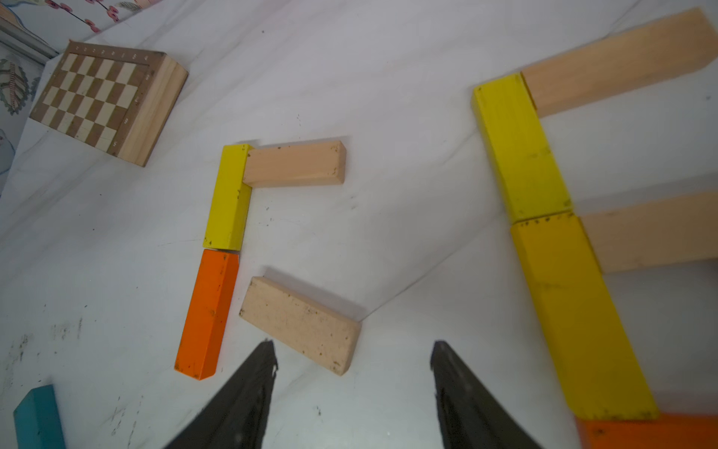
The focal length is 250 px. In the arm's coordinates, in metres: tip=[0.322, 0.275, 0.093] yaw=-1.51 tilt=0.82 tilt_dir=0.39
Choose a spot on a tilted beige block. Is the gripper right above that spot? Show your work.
Tilted beige block: at (298, 324)
Where the gripper would land: (391, 334)
Offset right in the picture ≈ -0.061 m
Offset up in the picture ≈ 0.005 m
Picture right, in the arm's axes = (cos(yaw), sin(yaw)) = (cos(-1.51), sin(-1.51)) = (0.061, -0.998)
Picture up, in the arm's axes = (-sin(yaw), cos(yaw)) = (0.998, 0.061)
Move = offset right × picture right + offset up × picture up = -0.061 × (0.061, -0.998) + 0.005 × (0.998, 0.061) = (0.001, 0.061) m
Target = tip + move = (0.322, 0.275) + (0.001, 0.061) = (0.323, 0.336) m
Distance to move = √(0.001² + 0.061²) = 0.061 m
Lined up (within 0.02 m)? 0.061 ≥ 0.02, so no
